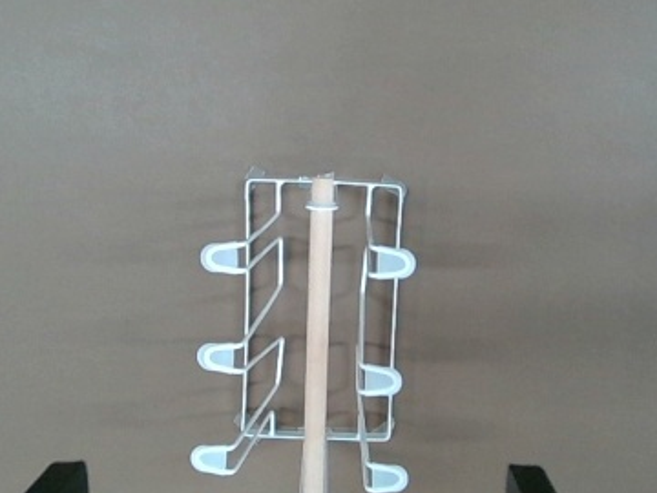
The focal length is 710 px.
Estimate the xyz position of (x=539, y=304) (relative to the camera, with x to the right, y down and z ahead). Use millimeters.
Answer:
(184, 50, 616)

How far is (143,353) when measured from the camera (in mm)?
628

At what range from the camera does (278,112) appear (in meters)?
0.592

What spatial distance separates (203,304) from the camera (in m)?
0.620

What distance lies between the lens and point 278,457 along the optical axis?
64.4cm

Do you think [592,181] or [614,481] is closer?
[592,181]

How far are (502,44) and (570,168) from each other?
119 mm

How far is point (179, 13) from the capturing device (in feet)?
1.903

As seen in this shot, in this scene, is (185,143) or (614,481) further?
(614,481)

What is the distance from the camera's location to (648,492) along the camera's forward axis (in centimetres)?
64.2

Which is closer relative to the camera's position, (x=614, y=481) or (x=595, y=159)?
(x=595, y=159)

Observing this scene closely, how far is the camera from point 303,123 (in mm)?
593

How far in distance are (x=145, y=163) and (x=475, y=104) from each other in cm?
28.2

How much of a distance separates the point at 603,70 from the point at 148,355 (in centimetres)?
45.9

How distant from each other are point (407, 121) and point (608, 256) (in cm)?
21.0

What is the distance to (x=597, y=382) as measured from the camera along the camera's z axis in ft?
2.055

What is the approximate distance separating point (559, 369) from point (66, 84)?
49.0cm

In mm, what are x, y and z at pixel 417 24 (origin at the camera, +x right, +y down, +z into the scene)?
(73, -182, 578)

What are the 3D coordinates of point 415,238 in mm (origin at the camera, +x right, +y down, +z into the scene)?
(75, -7, 608)

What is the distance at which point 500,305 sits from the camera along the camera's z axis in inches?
24.27

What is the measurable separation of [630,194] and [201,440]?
1.427ft
